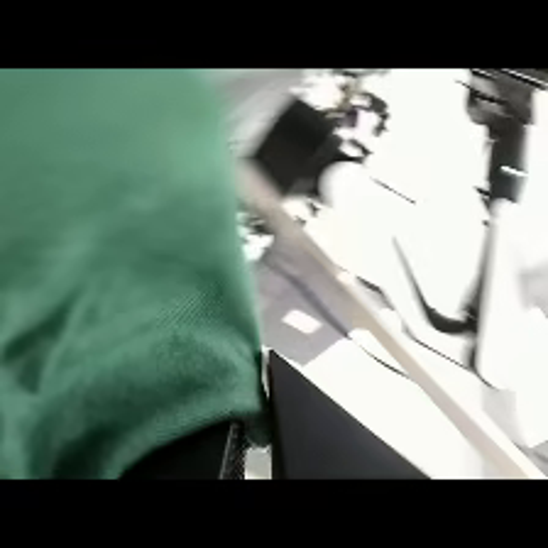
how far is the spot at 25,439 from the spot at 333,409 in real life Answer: Roughly 6 centimeters in a straight line.
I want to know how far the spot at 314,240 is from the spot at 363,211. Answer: 21 centimeters or so.
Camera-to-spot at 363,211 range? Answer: 64 centimeters, roughly.
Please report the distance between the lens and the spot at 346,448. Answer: Its depth is about 11 centimeters.
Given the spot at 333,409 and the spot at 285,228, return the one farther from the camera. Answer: Looks like the spot at 285,228.
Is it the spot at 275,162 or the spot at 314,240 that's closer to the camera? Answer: The spot at 314,240 is the nearer one.
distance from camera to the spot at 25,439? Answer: About 11 centimeters from the camera.
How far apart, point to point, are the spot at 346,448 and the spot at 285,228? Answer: It's about 35 centimeters.
